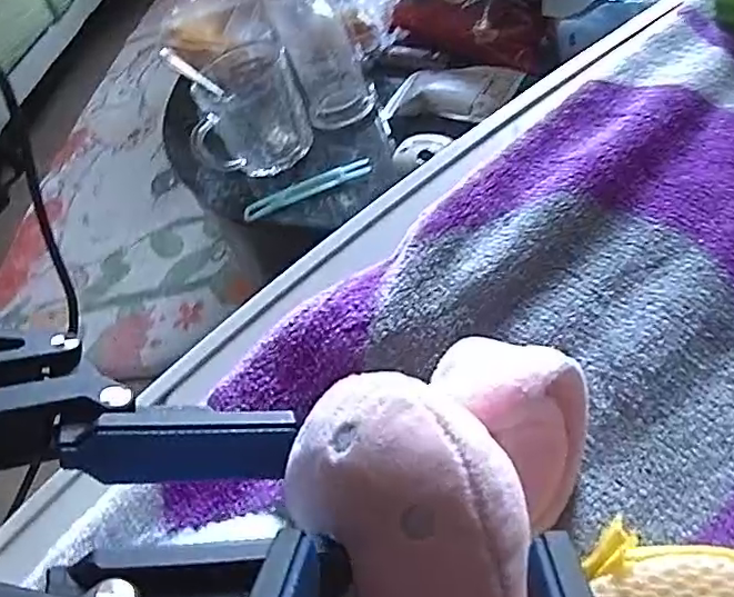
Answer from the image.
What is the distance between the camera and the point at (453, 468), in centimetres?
11.5 centimetres
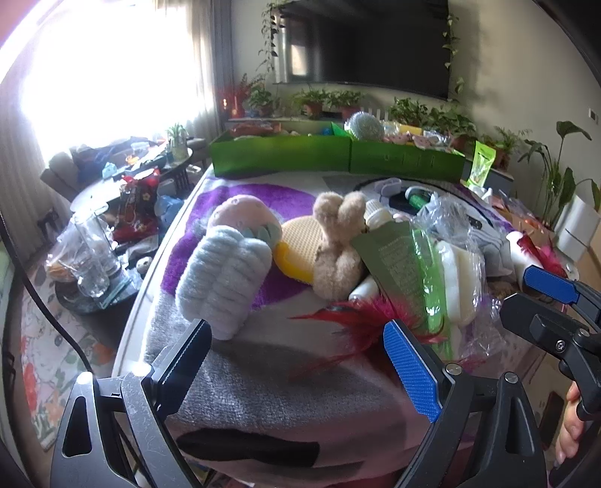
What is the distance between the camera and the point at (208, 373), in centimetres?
13.2 centimetres
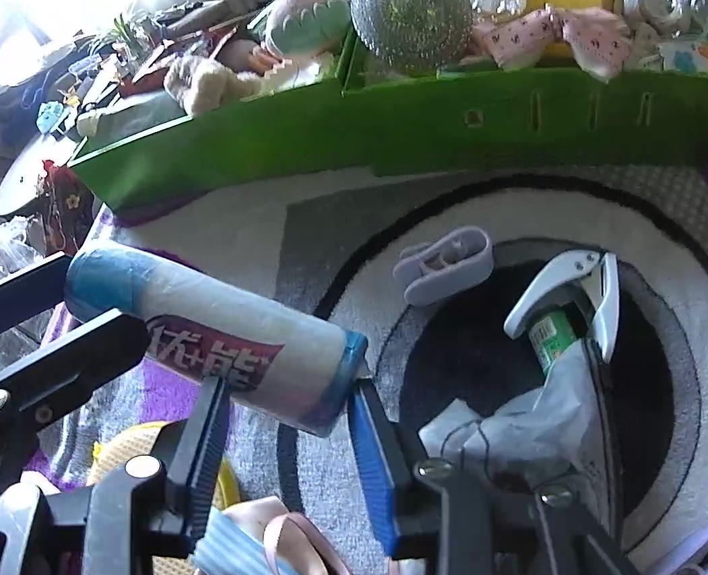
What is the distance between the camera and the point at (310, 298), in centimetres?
22.8 centimetres
